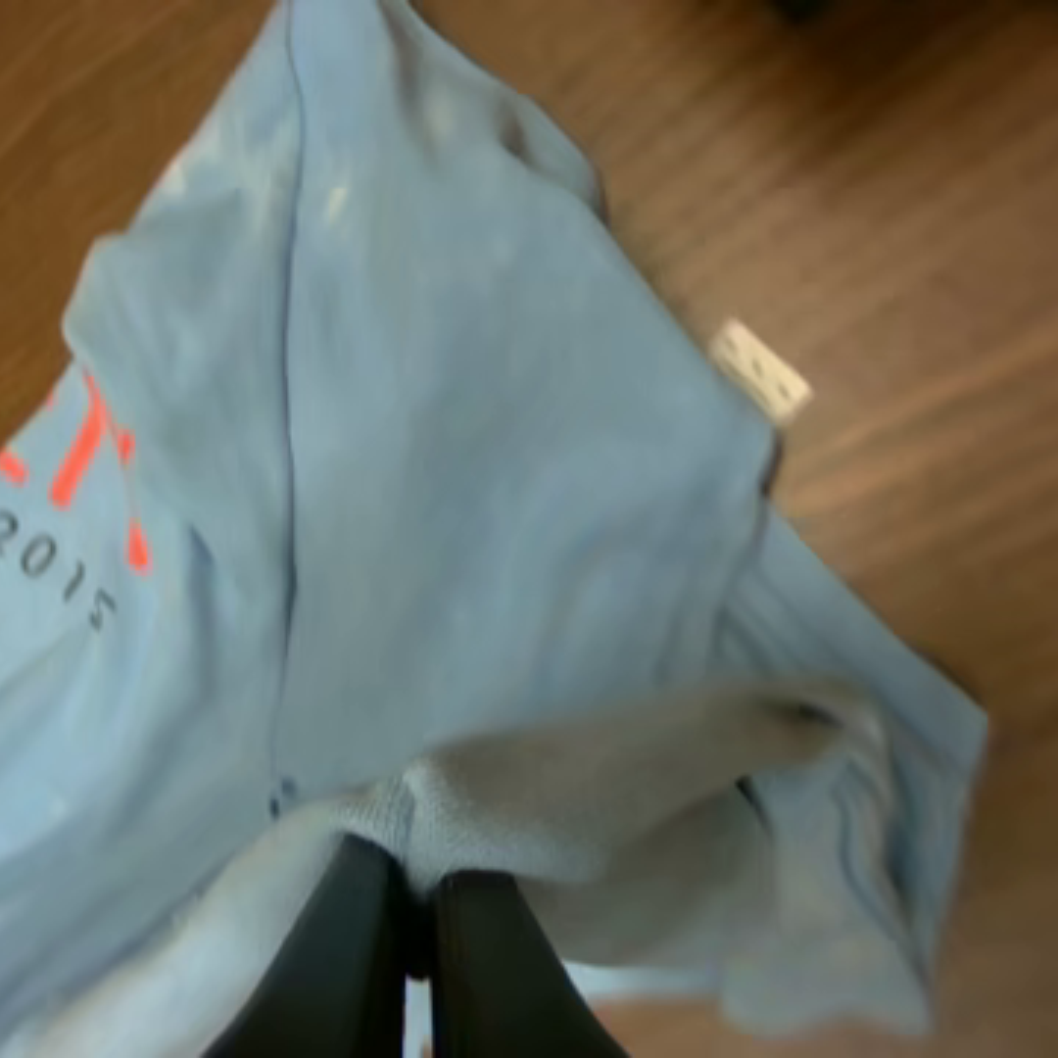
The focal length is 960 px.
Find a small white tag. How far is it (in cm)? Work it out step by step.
Location: (747, 357)
Edge pixels: (719, 335), (800, 411)
Size in pixels = sqrt((800 - 719)^2 + (411 - 335)^2) = 111 px
Actual size: about 2.7 cm
Distance = focal length * actual size / size in pixels = 960 * 2.7 / 111 = 23.4 cm
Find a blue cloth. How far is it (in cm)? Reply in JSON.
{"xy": [407, 539], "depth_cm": 23.8}
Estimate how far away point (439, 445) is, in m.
0.231
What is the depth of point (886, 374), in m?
0.222
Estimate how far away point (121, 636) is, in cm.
29.6
